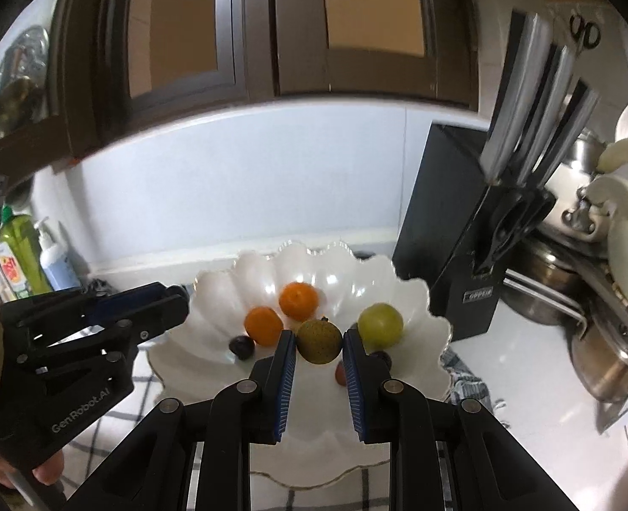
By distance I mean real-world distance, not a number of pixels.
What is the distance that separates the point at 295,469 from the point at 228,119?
0.367 metres

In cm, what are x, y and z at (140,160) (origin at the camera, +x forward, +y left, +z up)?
(29.7, 24.9, 13.9)

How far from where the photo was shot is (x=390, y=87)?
341mm

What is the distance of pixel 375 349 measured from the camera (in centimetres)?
24.9

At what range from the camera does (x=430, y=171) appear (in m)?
0.239

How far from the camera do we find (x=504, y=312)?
296 millimetres

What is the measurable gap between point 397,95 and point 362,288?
12.23 inches

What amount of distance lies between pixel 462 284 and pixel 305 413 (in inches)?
7.77

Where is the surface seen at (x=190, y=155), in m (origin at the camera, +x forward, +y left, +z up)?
(0.309, 0.168, 0.136)

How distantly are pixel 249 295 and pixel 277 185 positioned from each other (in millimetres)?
151

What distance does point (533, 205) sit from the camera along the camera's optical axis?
0.151 metres

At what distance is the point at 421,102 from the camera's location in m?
0.352

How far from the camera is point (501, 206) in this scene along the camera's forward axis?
156 millimetres

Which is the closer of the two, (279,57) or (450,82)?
(279,57)

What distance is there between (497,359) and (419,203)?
210 millimetres

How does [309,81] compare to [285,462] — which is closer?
[285,462]

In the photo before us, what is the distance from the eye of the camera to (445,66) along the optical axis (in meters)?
0.318

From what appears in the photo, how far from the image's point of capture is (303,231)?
391mm

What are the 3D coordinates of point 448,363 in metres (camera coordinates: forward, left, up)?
(0.237, -0.144, -0.115)

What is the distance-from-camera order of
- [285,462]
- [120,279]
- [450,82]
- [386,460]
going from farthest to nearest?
[120,279], [450,82], [285,462], [386,460]

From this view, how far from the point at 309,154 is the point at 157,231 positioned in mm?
260

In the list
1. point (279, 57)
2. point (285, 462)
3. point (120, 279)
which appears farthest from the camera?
point (120, 279)

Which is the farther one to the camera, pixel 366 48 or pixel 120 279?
pixel 120 279
